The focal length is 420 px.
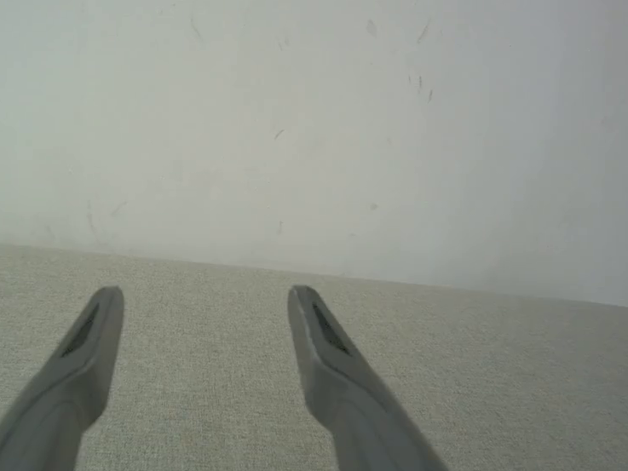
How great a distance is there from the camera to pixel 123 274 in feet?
1.225

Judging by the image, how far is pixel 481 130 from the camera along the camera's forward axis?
597mm

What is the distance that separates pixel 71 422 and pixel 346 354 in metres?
0.051

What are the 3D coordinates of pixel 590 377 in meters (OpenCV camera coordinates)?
(0.217, 0.114, 0.380)

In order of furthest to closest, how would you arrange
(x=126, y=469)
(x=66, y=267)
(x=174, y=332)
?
1. (x=66, y=267)
2. (x=174, y=332)
3. (x=126, y=469)

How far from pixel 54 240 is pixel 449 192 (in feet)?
1.831

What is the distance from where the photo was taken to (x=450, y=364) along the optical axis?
35.3cm

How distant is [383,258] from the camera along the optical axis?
66.8cm

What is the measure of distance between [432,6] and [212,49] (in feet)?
0.821

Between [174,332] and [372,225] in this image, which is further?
[372,225]

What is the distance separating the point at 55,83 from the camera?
17.21 inches

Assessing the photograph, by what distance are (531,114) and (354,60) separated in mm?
250

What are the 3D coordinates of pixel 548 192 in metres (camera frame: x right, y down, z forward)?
(0.325, -0.062, 0.672)

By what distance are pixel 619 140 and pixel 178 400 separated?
0.681 meters

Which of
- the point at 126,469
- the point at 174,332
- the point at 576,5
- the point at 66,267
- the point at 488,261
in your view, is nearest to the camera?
the point at 126,469

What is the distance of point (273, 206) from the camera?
0.584 metres

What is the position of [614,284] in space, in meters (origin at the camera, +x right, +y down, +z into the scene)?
(0.486, 0.082, 0.793)

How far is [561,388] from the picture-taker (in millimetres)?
355

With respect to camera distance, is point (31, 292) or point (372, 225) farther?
point (372, 225)

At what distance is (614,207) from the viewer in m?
0.713

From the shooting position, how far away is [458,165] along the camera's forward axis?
616 mm

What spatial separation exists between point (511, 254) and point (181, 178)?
0.513 metres
